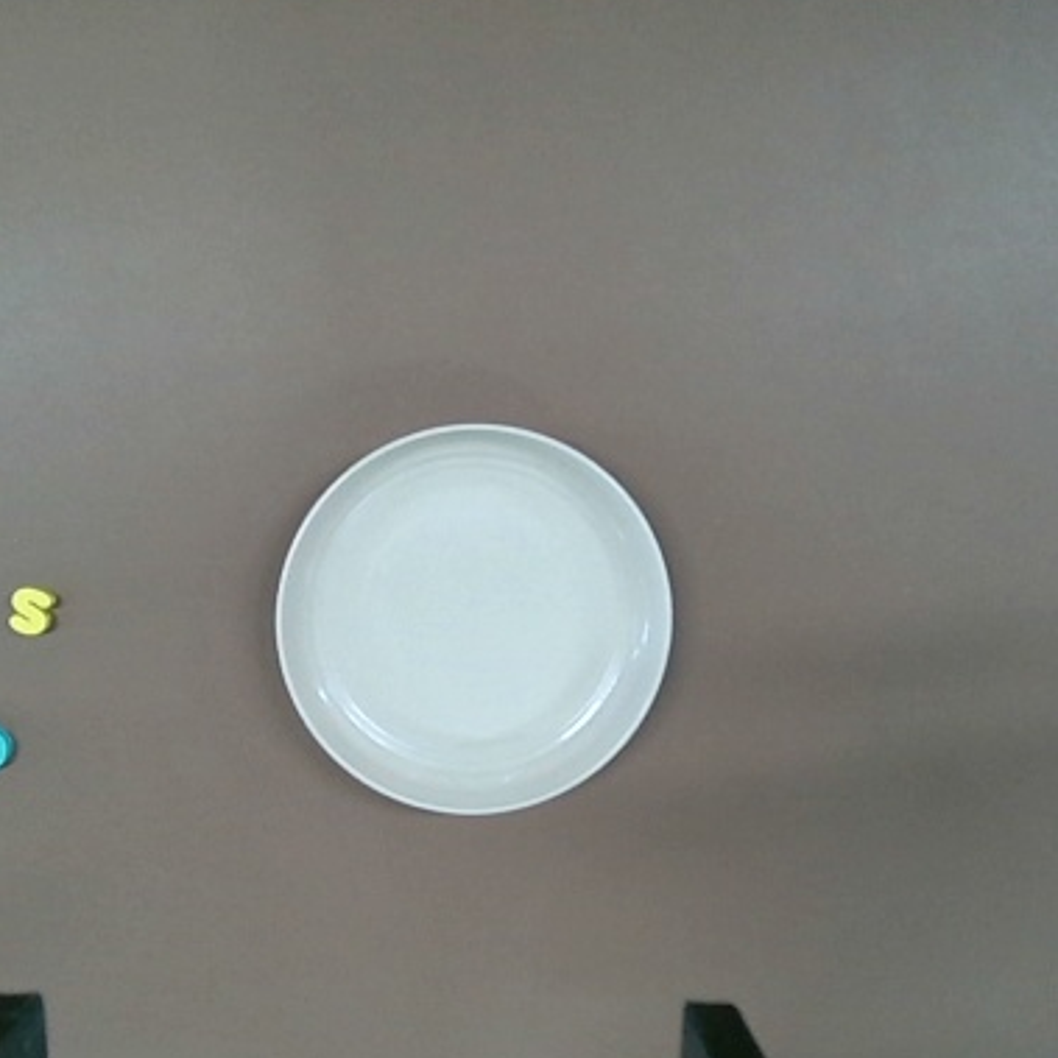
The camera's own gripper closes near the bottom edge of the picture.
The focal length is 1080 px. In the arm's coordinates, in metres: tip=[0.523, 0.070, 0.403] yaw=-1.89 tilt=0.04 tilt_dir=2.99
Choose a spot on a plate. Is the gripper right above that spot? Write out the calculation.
Plate: at (473, 593)
Spot straight below the gripper: (411, 630)
Error right in the image ~ 0.032 m
Error up in the image ~ 0.019 m
Image right, in the arm's axes = (cos(yaw), sin(yaw)) = (cos(-1.89), sin(-1.89)) = (-0.314, -0.949)
Image up, in the arm's axes = (-sin(yaw), cos(yaw)) = (0.949, -0.314)
Move = error right * image right + error up * image up = 0.032 * (-0.314, -0.949) + 0.019 * (0.949, -0.314) = (0.008, -0.036) m
New position = tip + move = (0.523, 0.070) + (0.008, -0.036) = (0.531, 0.034) m
Length of the move = sqrt(0.008**2 + (-0.036)**2) = 0.037 m
Lined up (within 0.02 m)? 0.037 >= 0.02, so no
